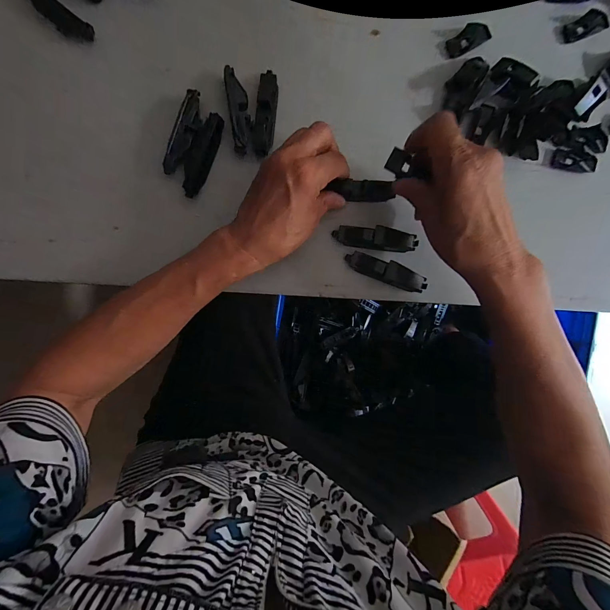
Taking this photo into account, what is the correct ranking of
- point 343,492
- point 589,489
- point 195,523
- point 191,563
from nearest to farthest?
point 191,563, point 195,523, point 589,489, point 343,492

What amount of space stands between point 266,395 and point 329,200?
27.7 cm

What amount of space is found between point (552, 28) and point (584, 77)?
0.06 meters

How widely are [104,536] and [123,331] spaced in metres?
0.14

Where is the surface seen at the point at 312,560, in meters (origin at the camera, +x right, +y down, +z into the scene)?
(0.005, 0.176, 0.209)

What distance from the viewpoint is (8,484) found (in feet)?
0.57

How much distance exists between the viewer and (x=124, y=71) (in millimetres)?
295

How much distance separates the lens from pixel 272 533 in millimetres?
216

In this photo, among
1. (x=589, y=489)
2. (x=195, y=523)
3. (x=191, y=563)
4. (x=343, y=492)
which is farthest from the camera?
(x=343, y=492)

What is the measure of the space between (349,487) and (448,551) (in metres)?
0.18

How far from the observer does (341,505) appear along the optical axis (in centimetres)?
28.1

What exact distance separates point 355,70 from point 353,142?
72 mm

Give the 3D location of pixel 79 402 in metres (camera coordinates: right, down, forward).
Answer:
(-0.189, 0.082, 0.255)

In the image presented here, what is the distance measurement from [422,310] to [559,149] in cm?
37.5

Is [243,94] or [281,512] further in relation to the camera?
[243,94]

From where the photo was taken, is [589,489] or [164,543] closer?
[164,543]

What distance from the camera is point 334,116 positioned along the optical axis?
31.0 centimetres

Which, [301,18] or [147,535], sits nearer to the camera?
[147,535]

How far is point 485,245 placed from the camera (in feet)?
0.71

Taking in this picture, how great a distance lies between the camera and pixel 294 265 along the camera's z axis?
30.2 centimetres

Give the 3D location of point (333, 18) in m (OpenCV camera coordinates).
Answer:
(0.029, -0.288, 0.305)

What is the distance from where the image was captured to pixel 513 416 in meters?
0.26

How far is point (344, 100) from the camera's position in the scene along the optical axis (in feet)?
1.02
